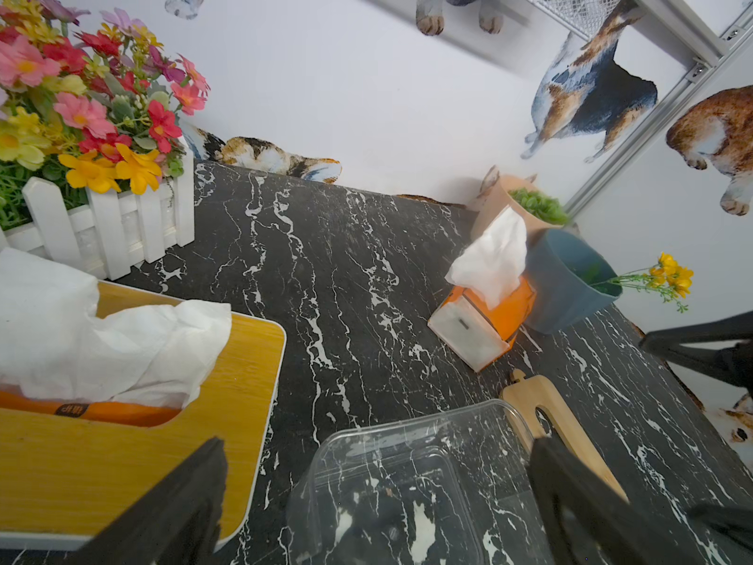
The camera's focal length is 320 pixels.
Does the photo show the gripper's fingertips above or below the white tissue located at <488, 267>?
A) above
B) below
B)

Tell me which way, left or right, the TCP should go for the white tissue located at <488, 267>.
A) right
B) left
A)

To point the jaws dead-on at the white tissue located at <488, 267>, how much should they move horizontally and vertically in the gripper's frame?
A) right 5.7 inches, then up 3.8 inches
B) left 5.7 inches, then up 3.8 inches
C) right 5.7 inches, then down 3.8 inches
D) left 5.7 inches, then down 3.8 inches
C)

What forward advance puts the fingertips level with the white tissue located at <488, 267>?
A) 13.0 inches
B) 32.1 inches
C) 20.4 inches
A)

